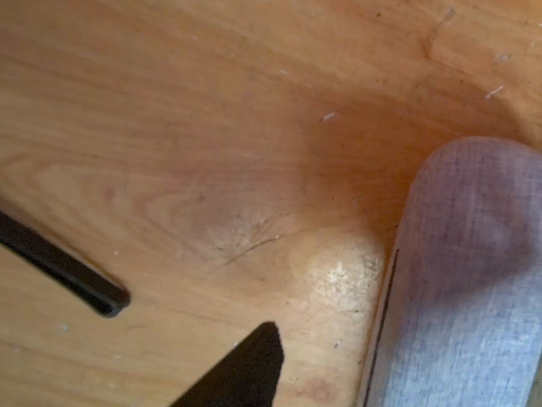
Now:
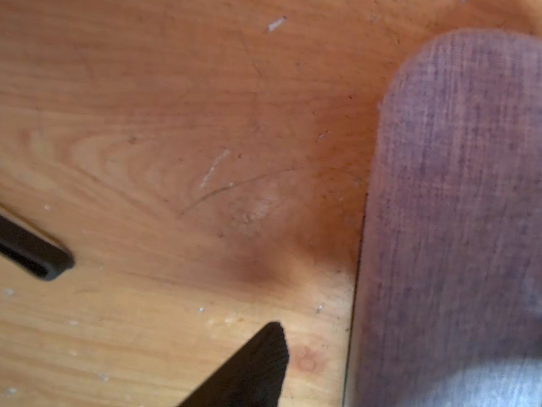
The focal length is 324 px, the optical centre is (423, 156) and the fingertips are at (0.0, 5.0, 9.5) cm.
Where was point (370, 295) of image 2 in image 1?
[400, 328]
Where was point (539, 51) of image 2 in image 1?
[525, 157]
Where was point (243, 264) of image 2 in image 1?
[278, 304]
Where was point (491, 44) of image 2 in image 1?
[493, 152]
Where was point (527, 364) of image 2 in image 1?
[509, 388]
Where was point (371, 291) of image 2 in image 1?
[401, 326]
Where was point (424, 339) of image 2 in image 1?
[436, 364]
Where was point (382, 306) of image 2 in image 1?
[409, 337]
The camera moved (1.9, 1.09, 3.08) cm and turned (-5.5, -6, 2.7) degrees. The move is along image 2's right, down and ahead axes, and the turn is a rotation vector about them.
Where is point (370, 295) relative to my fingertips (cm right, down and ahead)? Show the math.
In image 1: (400, 328)
Lens distortion: small
Corrected for the turn = (400, 328) rotated by (5.5, 6, -2.7) degrees = (441, 290)
Parallax in x = 441 - 370 = 71 px
Pixels from centre = 441 - 423 = 18 px
Depth = (focal length · move right - pixels from centre · move ahead) / parallax = (324 · 1.9 - 18 · 3.08) / 71 = (615.6 - 55.44) / 71 = 560.16 / 71 = 7.9 cm
Right of the camera ≈ -1.3 cm
Down from the camera ≈ 3.2 cm
From the fingertips = (right, down, depth) - fingertips = (-1.3, 3.2, 7.9) - (0.0, 5.0, 9.5) = (-1.3, -1.8, -1.6) cm
Would closing now pinch that exact spot? no
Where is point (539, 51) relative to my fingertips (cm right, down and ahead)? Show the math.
In image 1: (525, 157)
Lens distortion: small, but non-square pixels can throw off triangulation
Depth ≈ 7.7 cm
Right of the camera ≈ 2.8 cm
Down from the camera ≈ -2.3 cm
From the fingertips = (right, down, depth) - fingertips = (2.8, -2.3, 7.7) - (0.0, 5.0, 9.5) = (2.8, -7.3, -1.8) cm
Would closing now pinch that exact spot? no
